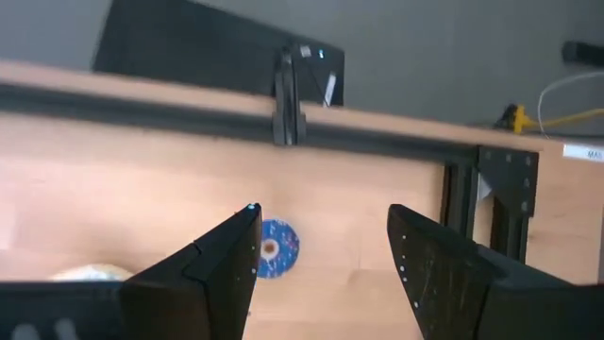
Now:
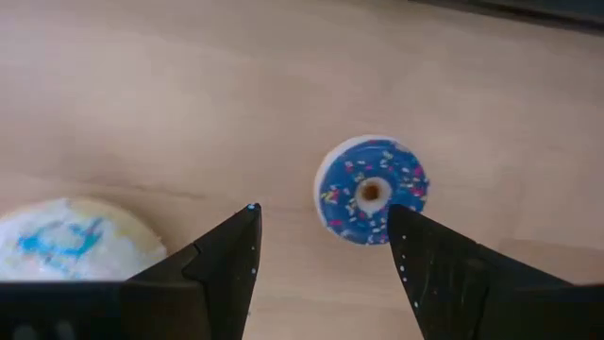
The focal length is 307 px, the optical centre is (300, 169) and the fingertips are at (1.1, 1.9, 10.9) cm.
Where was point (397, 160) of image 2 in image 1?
[279, 229]
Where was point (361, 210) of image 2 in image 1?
[264, 258]
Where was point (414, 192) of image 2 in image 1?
[290, 245]
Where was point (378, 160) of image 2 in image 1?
[269, 230]
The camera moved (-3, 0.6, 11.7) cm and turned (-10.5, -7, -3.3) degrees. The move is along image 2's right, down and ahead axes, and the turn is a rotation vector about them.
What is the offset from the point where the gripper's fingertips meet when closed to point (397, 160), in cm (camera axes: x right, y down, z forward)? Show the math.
Same point in image 1: (279, 229)
Lens distortion: small
With the camera's turn undone = (279, 229) rotated by (10.5, 7, 3.3) degrees = (315, 172)
Disparity in x = 315 - 397 = -82 px
Pixels from centre = 315 - 300 = 15 px
Depth = (focal length * move right - pixels from centre * move ahead) / disparity = (307 * (-3) - 15 * 11.7) / (-82) = (-921 - 175.5) / (-82) = -1096.5 / (-82) = 13.4 cm
Right of the camera = (x - centre x) * depth / focal length = (397 - 300) * 13.4 / 307 = 4.2 cm
Down from the camera = (y - centre y) * depth / focal length = (160 - 169) * 13.4 / 307 = -0.4 cm
Offset = (right, down, depth) - fingertips = (4.2, -0.4, 13.4) - (1.1, 1.9, 10.9) = (3.1, -2.3, 2.5) cm
Between the fingers? no
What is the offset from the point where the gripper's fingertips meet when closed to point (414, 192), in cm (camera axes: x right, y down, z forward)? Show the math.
Same point in image 1: (290, 245)
Lens distortion: small
With the camera's turn undone = (290, 245) rotated by (10.5, 7, 3.3) degrees = (325, 188)
Disparity in x = 325 - 414 = -89 px
Pixels from centre = 325 - 300 = 25 px
Depth = (focal length * move right - pixels from centre * move ahead) / disparity = (307 * (-3) - 25 * 11.7) / (-89) = (-921 - 292.5) / (-89) = -1213.5 / (-89) = 13.6 cm
Right of the camera = (x - centre x) * depth / focal length = (414 - 300) * 13.6 / 307 = 5.1 cm
Down from the camera = (y - centre y) * depth / focal length = (192 - 169) * 13.6 / 307 = 1.0 cm
Offset = (right, down, depth) - fingertips = (5.1, 1.0, 13.6) - (1.1, 1.9, 10.9) = (4.0, -0.9, 2.7) cm
Between the fingers? no
